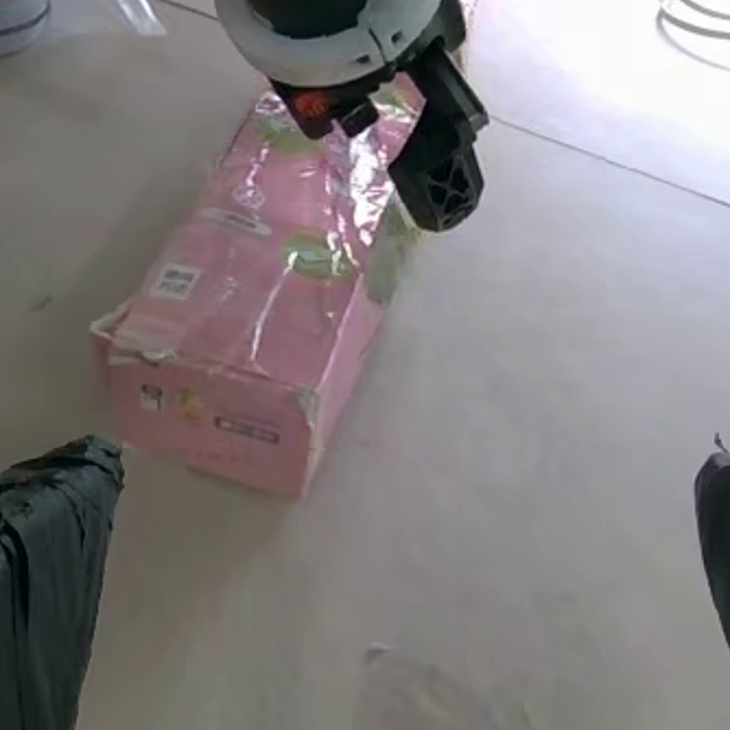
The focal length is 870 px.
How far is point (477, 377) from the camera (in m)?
0.27
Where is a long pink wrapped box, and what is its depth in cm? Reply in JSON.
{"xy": [258, 304], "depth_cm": 22.8}
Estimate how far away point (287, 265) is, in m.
0.24
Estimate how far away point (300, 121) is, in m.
0.24
